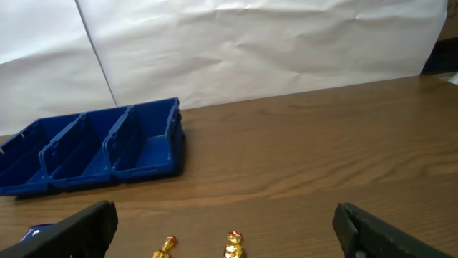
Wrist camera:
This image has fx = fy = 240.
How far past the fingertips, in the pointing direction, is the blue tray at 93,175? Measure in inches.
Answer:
8.4
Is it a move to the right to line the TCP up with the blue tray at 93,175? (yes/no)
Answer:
No.
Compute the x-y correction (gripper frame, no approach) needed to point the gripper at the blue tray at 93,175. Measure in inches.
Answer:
left: 8.5, down: 6.4
